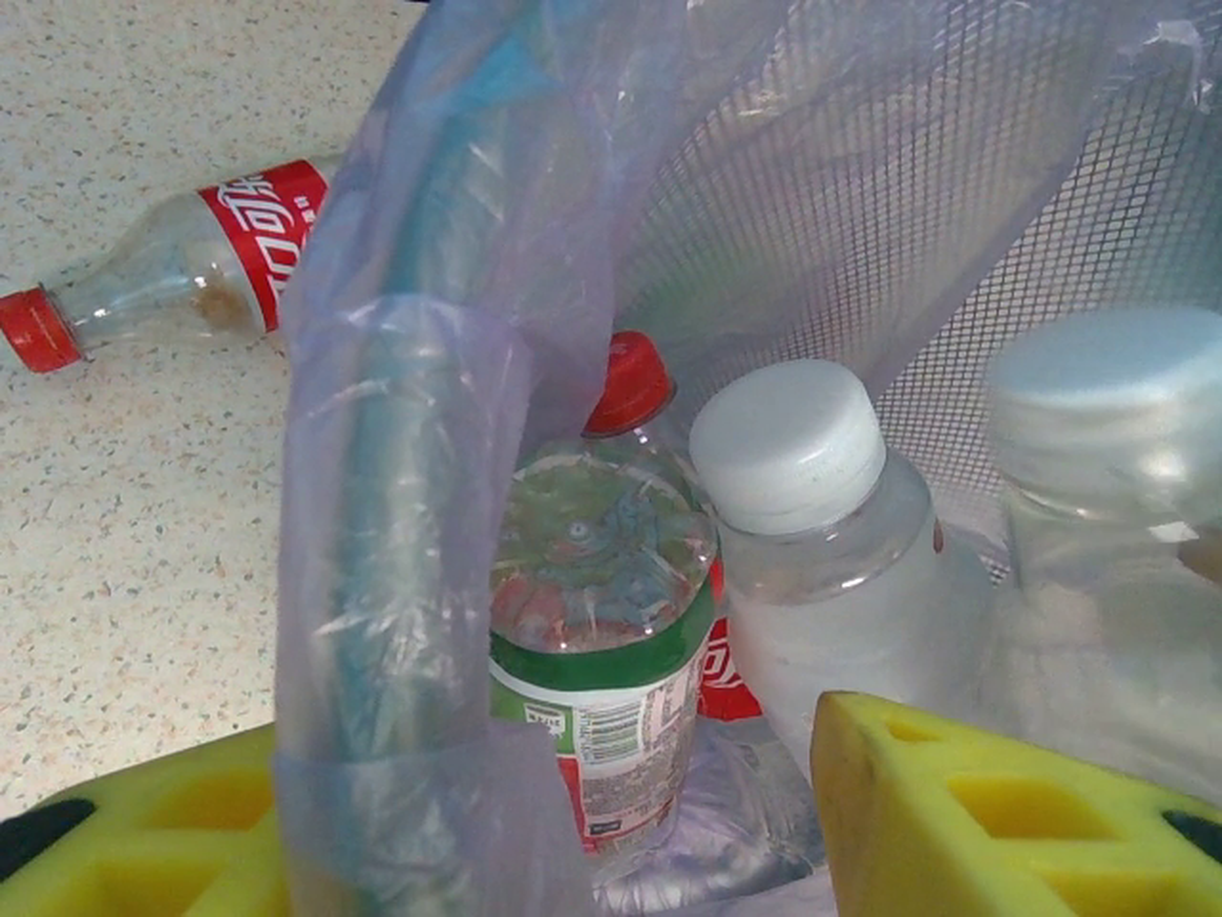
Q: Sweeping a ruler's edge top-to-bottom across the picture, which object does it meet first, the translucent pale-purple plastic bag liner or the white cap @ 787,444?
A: the translucent pale-purple plastic bag liner
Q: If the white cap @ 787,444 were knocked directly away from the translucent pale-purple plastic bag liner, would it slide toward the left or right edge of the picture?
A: right
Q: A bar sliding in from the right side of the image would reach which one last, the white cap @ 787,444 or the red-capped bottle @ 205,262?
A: the red-capped bottle
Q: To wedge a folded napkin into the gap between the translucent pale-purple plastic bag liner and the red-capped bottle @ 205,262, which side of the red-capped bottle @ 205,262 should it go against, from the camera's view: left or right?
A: right
